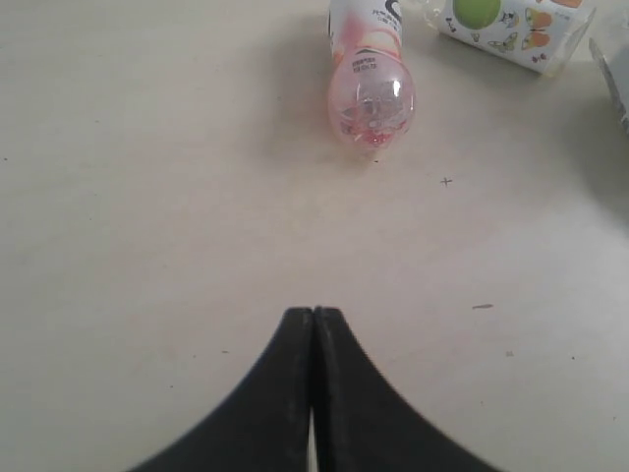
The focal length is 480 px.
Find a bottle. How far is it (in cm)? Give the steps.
Pixel: (371, 88)
Edge pixels: (332, 77), (411, 77)
Size in pixels = 411 − 332 = 79 px
Real size ≈ 5.8 cm
Distance = focal length × real size ÷ size in pixels = 480 × 5.8 ÷ 79 = 35.2 cm
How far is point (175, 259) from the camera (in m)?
0.315
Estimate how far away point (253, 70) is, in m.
0.439
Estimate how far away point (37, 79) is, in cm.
40.9
